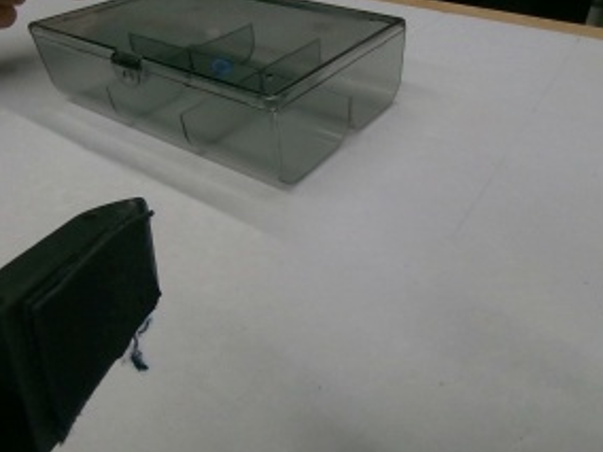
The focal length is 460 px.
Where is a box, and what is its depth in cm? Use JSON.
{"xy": [202, 88], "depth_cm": 20.7}
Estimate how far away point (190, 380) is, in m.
0.14
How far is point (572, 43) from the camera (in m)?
0.37
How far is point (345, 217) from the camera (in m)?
0.20
